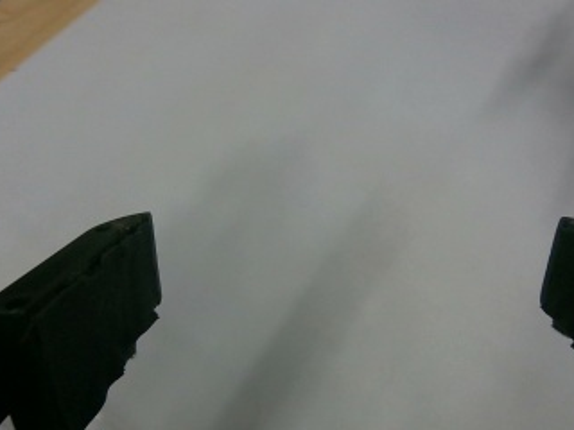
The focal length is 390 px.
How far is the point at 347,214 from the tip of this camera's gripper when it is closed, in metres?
0.140

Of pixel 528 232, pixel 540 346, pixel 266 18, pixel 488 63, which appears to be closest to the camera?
pixel 540 346

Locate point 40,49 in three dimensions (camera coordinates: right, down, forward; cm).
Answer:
(-18.8, -12.7, 30.9)

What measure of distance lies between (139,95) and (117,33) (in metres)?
0.066

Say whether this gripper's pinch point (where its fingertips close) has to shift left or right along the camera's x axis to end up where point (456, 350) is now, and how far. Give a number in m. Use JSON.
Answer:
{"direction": "right", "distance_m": 0.080}

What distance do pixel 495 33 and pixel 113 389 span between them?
14.58 inches

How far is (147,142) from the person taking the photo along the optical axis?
0.901 feet

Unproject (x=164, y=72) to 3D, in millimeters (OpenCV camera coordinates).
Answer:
(-91, -107, 298)

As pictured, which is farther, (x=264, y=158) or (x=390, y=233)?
(x=264, y=158)

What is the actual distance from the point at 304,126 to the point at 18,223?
0.635 ft

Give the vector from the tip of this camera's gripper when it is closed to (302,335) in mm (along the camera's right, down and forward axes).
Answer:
(-9, 62, 110)

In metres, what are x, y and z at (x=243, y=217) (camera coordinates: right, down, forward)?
(-0.027, 0.002, 0.252)

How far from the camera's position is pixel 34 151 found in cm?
27.4

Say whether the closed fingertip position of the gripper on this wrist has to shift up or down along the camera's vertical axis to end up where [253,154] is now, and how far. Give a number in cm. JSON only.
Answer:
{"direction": "up", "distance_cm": 4.9}

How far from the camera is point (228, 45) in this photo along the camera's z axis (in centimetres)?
30.7

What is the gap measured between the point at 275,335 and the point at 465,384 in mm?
110

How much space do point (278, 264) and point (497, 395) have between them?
5.67 inches

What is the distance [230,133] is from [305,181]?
65 mm

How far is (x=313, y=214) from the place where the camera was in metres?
0.251

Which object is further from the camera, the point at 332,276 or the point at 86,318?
the point at 332,276

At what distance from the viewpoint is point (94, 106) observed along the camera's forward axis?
28.7 centimetres

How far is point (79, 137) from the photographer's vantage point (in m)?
0.278

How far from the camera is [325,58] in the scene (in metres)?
0.300

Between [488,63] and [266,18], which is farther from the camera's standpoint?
[266,18]

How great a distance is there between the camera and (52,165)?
0.269 m

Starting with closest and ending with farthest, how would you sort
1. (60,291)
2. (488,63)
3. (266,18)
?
1. (60,291)
2. (488,63)
3. (266,18)

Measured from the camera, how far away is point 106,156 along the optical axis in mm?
271
